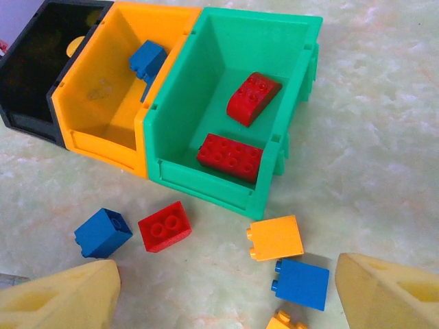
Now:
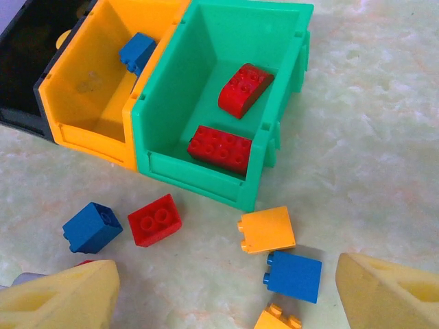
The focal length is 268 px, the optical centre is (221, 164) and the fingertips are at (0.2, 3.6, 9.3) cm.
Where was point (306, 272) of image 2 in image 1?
[313, 280]
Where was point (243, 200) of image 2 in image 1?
[252, 208]
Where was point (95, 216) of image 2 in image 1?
[106, 221]
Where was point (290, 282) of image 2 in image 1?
[298, 289]
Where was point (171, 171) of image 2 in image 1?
[181, 179]
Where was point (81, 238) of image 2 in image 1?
[93, 244]
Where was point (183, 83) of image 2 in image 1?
[193, 92]
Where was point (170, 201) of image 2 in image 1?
[180, 208]
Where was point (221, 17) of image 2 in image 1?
[230, 28]
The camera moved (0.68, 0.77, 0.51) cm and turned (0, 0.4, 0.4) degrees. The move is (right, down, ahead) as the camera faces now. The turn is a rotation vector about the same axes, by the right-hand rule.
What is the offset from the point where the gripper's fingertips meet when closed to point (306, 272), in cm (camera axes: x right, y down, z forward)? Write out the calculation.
Match in image 1: (313, 280)
Lens distortion: small
Without the rotation = (313, 280) rotated by (0, -0.4, -0.4) degrees = (312, 279)
Shift in y = 279 - 272 = 7 px, too small to triangulate
Estimated depth: about 21.1 cm
Right of the camera = (x - centre x) * depth / focal length = (306 - 221) * 21.1 / 268 = 6.7 cm
Down from the camera = (y - centre y) * depth / focal length = (272 - 164) * 21.1 / 268 = 8.5 cm
Offset = (right, down, depth) - fingertips = (6.7, 8.5, 21.1) - (0.2, 3.6, 9.3) = (6.5, 4.9, 11.8) cm
Would closing now pinch that exact spot? no
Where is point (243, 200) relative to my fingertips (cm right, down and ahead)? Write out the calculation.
Match in image 1: (252, 208)
Lens distortion: small
Without the rotation = (252, 208) rotated by (0, -0.4, -0.4) degrees = (250, 208)
Shift in y = 208 - 200 = 8 px, too small to triangulate
Estimated depth: about 22.3 cm
Right of the camera = (x - centre x) * depth / focal length = (243 - 221) * 22.3 / 268 = 1.8 cm
Down from the camera = (y - centre y) * depth / focal length = (200 - 164) * 22.3 / 268 = 3.0 cm
Offset = (right, down, depth) - fingertips = (1.8, 3.0, 22.3) - (0.2, 3.6, 9.3) = (1.6, -0.6, 13.0) cm
Would closing now pinch that exact spot? no
